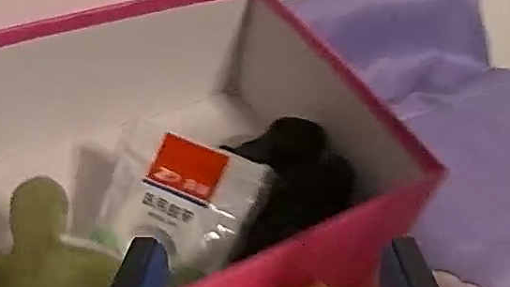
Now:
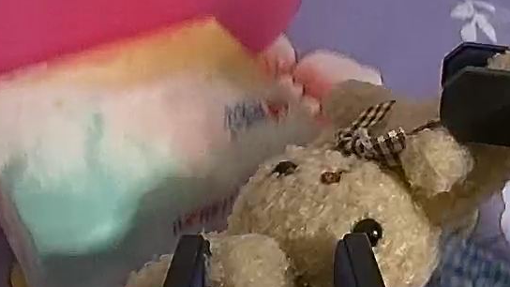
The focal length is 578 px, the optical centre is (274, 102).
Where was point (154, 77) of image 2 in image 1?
out of view
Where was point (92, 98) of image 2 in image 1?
out of view
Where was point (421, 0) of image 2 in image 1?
out of view
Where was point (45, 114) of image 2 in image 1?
out of view
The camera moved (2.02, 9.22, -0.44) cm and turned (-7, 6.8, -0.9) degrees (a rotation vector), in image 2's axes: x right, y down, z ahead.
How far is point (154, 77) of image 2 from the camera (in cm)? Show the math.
Match in image 1: out of view, so can't triangulate
Depth: about 22.4 cm
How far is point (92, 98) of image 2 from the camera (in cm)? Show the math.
Match in image 1: out of view, so can't triangulate
Depth: about 20.6 cm
